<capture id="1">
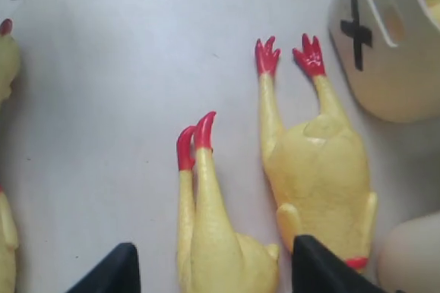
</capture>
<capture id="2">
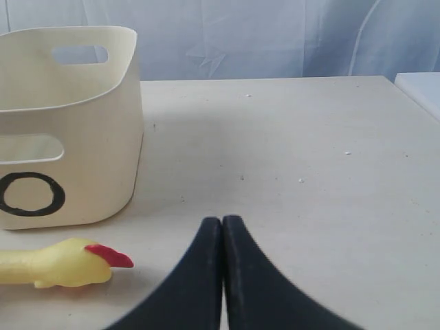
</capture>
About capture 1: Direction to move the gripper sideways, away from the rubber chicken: left.
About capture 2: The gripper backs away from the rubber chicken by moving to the right.
